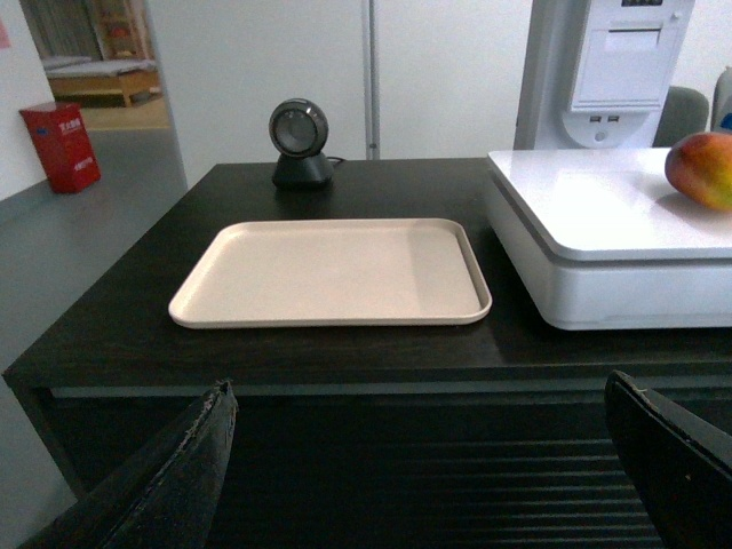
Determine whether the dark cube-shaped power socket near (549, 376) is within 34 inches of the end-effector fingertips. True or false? dark cube-shaped power socket not found
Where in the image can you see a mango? (702, 169)
